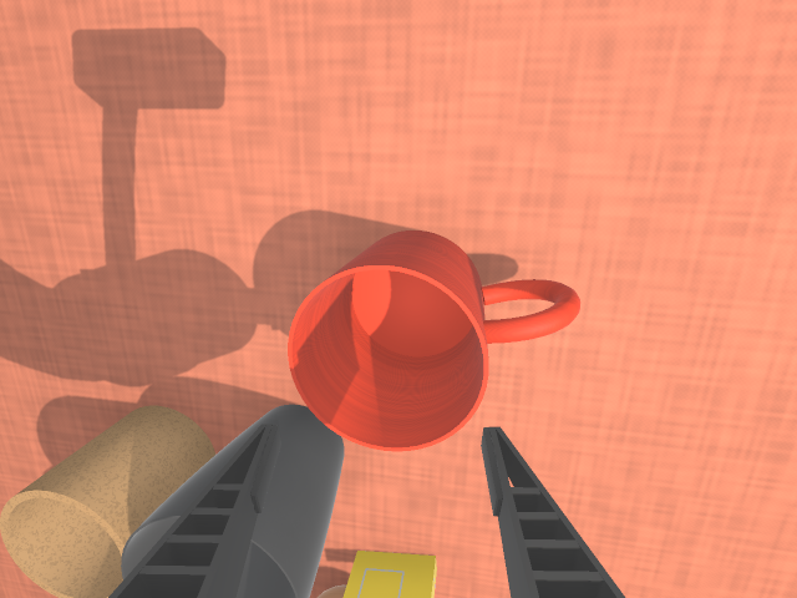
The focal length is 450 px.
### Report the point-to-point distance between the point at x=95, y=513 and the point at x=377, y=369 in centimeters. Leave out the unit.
16.7

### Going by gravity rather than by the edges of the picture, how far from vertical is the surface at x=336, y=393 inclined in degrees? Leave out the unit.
1

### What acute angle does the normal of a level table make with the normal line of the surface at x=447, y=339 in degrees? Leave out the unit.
1

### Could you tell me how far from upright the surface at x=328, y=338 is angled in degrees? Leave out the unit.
1

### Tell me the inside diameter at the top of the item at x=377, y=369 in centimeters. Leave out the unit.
7.8

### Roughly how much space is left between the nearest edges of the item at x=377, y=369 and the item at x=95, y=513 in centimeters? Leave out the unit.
14.4

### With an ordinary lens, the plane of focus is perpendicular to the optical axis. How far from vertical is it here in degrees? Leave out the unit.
69

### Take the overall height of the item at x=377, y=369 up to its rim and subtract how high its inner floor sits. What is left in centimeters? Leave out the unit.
8.6

